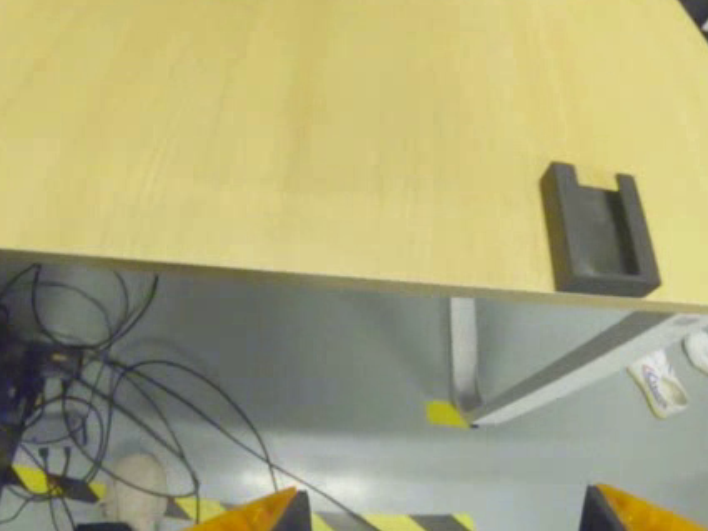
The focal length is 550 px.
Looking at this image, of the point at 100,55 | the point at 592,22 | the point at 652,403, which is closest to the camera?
the point at 100,55

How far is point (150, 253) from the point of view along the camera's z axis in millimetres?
208

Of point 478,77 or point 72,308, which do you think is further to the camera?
point 72,308

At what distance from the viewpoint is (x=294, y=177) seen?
9.31 inches

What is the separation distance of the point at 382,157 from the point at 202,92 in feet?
0.348

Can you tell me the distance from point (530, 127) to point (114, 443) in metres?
0.846

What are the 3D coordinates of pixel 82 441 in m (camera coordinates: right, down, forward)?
(-0.482, 0.328, 0.788)

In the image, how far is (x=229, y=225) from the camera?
0.719 ft

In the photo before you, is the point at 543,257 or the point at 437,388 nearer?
the point at 543,257

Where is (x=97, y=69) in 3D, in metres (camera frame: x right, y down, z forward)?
(-0.155, -0.131, 0.268)

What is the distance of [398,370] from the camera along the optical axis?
3.015 ft

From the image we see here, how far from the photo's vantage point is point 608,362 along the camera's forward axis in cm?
40.3

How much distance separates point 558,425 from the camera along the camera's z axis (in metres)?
0.881

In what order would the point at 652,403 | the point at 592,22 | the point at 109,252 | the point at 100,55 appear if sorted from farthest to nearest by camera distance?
the point at 652,403, the point at 592,22, the point at 100,55, the point at 109,252

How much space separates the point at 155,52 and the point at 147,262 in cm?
16.2

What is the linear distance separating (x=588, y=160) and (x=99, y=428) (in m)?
0.874

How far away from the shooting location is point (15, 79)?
0.857 ft

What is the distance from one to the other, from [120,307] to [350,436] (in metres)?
0.503

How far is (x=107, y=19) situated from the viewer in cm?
29.8

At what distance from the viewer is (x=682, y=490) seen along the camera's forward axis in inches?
32.48

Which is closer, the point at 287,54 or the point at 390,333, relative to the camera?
the point at 287,54

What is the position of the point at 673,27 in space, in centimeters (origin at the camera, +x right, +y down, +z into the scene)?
(29.4, -27.1, 39.9)
